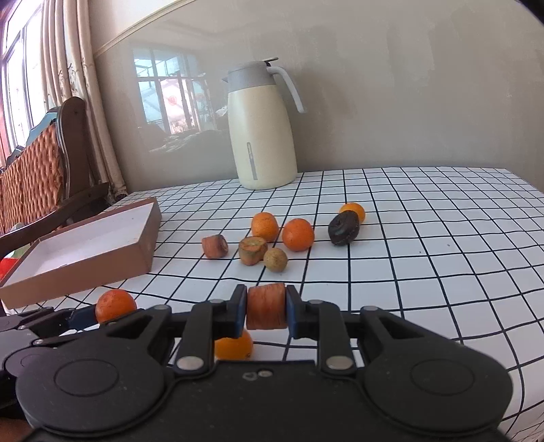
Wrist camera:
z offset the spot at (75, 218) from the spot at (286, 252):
30.8 cm
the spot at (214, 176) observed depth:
69.7 cm
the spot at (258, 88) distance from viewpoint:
43.8 cm
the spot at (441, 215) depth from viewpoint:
30.9 cm
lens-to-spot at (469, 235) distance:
25.3 cm
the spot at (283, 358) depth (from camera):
17.4 cm
